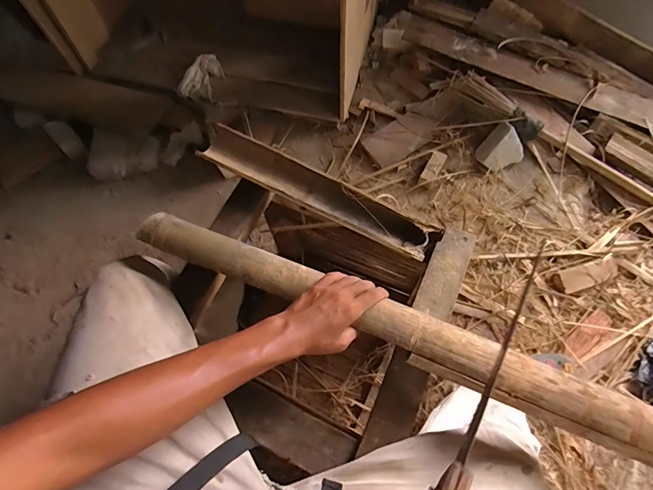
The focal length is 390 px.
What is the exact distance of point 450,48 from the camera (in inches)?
50.89

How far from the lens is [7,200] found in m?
1.185

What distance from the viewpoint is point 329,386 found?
3.103ft

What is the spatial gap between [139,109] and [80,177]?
10.94 inches

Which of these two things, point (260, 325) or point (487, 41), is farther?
point (487, 41)

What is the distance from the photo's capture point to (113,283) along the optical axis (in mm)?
544

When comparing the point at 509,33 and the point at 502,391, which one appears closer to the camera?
the point at 502,391

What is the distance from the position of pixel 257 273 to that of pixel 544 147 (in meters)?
1.071

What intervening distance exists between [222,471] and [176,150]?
3.464 ft

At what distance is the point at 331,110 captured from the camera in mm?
1351

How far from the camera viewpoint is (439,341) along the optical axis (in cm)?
49.8

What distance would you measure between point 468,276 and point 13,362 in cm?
121.4

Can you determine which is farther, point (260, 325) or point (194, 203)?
point (194, 203)

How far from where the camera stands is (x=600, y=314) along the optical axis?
3.394 feet

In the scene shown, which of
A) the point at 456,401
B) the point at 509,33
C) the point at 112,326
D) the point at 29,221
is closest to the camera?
the point at 112,326

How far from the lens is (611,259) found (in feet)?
3.559

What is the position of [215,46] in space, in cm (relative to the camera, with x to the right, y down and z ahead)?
(-42.2, -75.3, 147.5)

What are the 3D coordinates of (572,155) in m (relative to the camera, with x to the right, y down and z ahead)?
(0.748, -0.272, 1.186)

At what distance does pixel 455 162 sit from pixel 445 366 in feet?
2.849

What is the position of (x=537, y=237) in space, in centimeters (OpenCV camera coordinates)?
(60.6, -2.2, 111.7)

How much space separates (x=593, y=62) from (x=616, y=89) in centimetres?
11.8

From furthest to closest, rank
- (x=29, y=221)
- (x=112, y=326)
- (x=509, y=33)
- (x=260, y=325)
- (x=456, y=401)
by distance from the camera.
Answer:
1. (x=509, y=33)
2. (x=29, y=221)
3. (x=456, y=401)
4. (x=112, y=326)
5. (x=260, y=325)

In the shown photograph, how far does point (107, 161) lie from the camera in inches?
45.97
